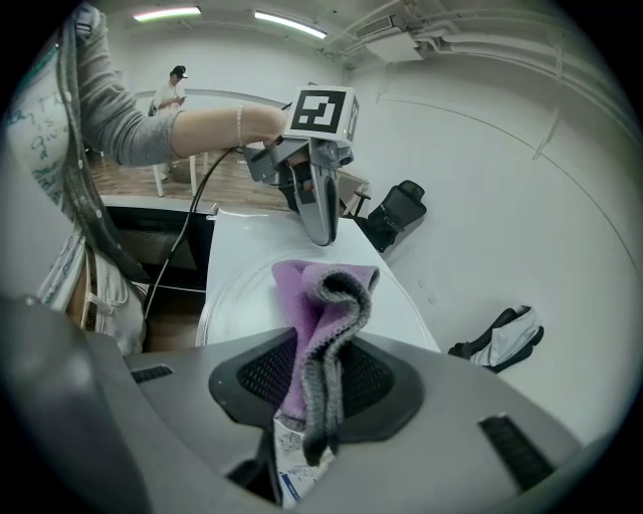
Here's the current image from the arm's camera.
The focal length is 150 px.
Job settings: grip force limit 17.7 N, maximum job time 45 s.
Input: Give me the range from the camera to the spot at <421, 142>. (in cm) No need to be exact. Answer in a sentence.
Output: In camera coordinates, the spot at <421, 142> has a depth of 144 cm.
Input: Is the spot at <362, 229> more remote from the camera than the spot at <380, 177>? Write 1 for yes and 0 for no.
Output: 0
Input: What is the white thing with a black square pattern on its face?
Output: It is a cube-like marker block with a printed fiducial tag, mounted on a handheld gripper.
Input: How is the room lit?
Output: It is brightly lit, with long strip lights on the ceiling.
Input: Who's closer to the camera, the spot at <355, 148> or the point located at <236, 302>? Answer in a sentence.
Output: Between the spot at <355, 148> and the point located at <236, 302>, the lens is nearest to the point located at <236, 302>.
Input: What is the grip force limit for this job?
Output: The grip force limit is 17.7 N.
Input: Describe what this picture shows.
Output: A wide-angle view from a gripper shows a folded purple and grey cloth in front of a white table, with a person holding another handheld gripper device on the left and someone in a cap in the background.
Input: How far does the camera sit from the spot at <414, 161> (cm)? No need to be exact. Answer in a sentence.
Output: In this image, the depth of the spot at <414, 161> is roughly 157 cm.
